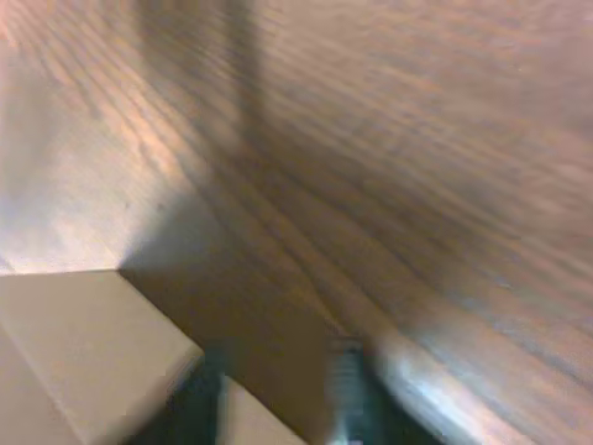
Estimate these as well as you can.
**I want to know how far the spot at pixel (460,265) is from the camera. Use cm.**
18.2cm.

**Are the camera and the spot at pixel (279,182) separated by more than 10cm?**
Yes.

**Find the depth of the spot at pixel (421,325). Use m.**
0.189m.

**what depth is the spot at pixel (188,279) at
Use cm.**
26.6cm.

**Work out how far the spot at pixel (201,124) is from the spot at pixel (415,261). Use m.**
0.165m.

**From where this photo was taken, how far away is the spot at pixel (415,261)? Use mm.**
192mm.

